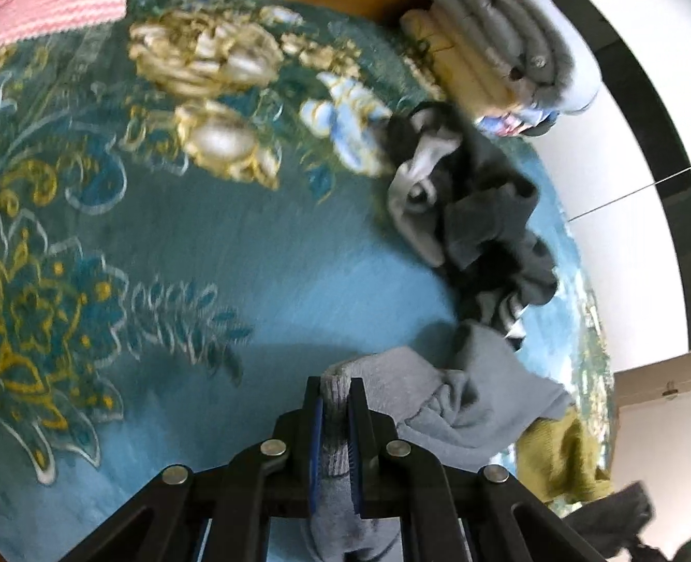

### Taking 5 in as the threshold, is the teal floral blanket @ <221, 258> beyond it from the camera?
Yes.

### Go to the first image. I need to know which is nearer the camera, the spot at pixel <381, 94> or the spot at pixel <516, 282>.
The spot at pixel <516, 282>.

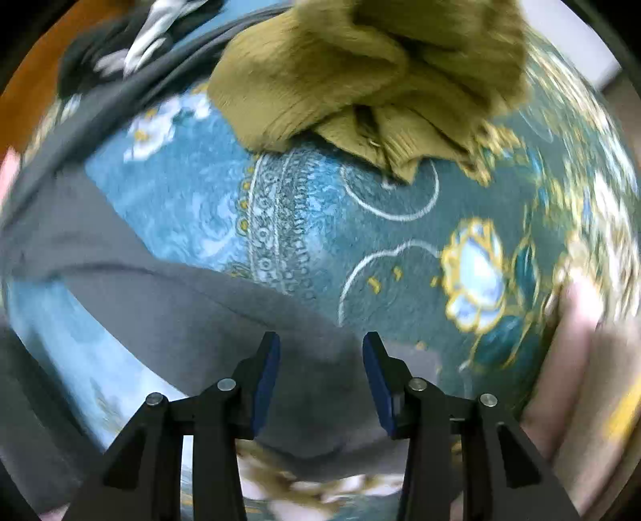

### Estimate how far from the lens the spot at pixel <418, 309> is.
Roughly 6.5 in.

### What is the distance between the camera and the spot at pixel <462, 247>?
Roughly 6.6 in.

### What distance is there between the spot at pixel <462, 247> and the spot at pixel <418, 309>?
Roughly 2.4 in.

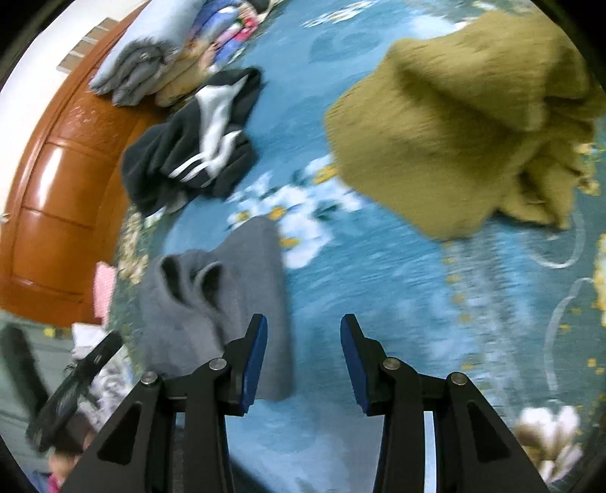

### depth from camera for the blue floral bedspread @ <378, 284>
Roughly 7.3 in.

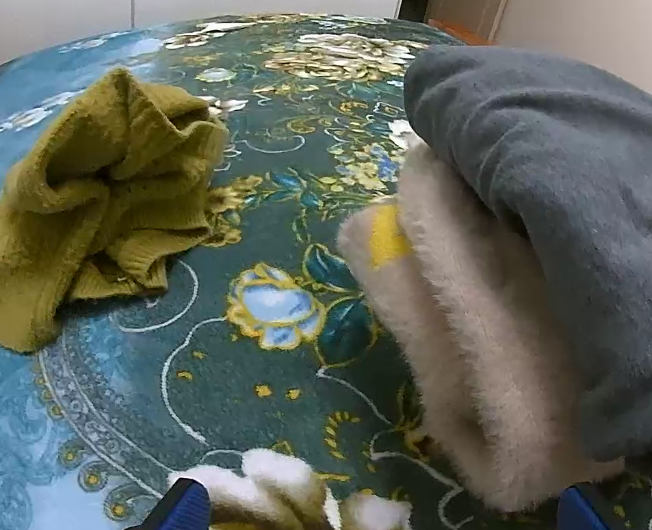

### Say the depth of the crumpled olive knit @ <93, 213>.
Roughly 11.4 in.

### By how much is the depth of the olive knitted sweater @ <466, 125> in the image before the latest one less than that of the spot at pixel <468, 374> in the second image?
2.0 in.

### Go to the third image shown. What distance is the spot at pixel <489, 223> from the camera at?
Roughly 5.5 in.

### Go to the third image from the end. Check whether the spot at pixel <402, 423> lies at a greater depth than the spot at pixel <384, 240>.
No.

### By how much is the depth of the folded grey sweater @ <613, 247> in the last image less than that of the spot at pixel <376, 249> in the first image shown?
9.4 in.

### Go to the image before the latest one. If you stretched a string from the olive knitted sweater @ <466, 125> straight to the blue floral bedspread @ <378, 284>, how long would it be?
Roughly 5.7 in.

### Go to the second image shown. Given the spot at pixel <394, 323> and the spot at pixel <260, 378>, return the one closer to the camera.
The spot at pixel <260, 378>.

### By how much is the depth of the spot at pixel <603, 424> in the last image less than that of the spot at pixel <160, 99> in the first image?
5.5 in.

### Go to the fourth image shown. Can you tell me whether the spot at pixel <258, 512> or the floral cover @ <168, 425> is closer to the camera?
The spot at pixel <258, 512>.

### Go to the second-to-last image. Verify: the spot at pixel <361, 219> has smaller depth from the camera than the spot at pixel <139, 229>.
Yes.

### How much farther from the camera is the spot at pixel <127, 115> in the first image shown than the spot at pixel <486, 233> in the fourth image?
1.7 in.

